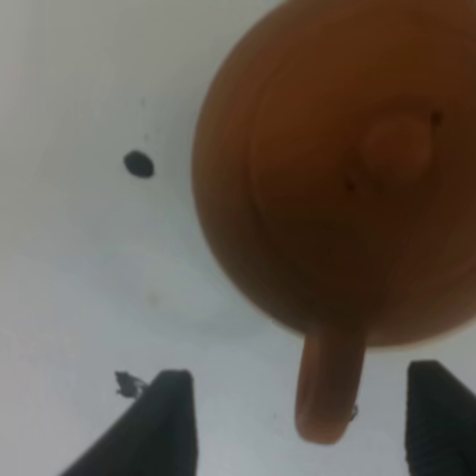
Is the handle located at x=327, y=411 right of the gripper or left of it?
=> Right.
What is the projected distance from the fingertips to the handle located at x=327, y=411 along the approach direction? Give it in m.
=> 0.026 meters.
